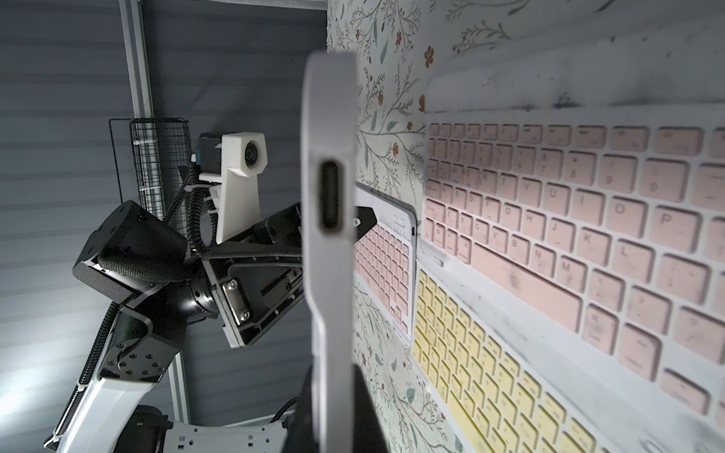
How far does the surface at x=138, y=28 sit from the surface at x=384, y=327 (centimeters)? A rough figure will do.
65

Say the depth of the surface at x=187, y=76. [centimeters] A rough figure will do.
62

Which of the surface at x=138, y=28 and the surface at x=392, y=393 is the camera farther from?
surface at x=138, y=28

